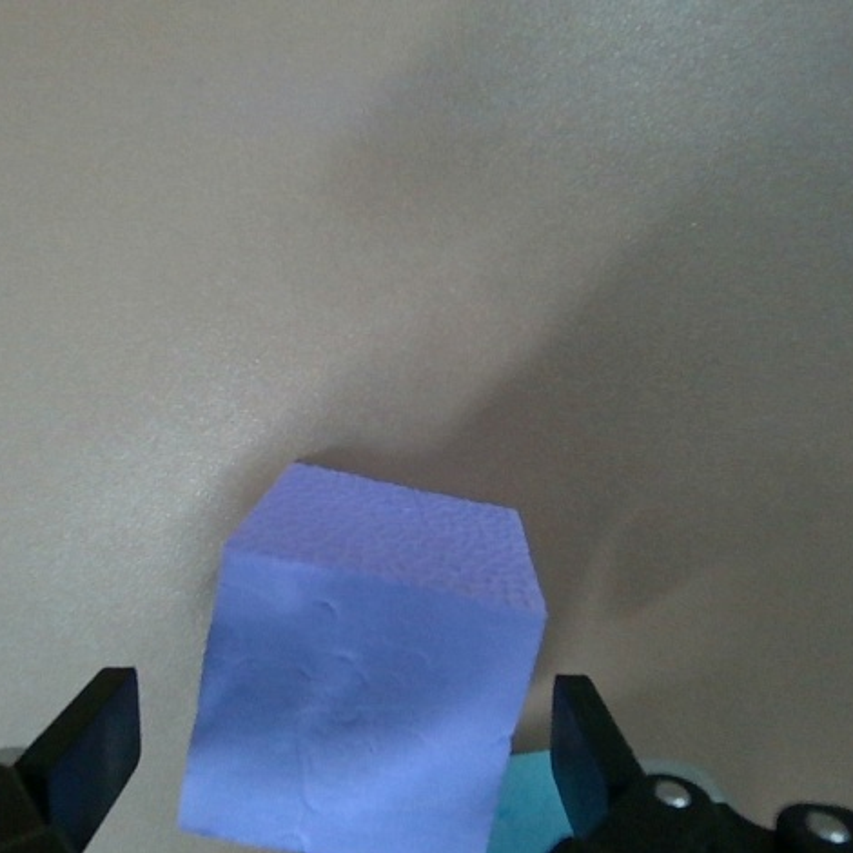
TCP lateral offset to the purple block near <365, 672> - Right: 0.6 centimeters
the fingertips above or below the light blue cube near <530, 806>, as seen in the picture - Above
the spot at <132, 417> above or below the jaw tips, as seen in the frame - Above
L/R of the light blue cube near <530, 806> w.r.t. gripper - Right
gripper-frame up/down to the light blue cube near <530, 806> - Down: 2.7 centimeters
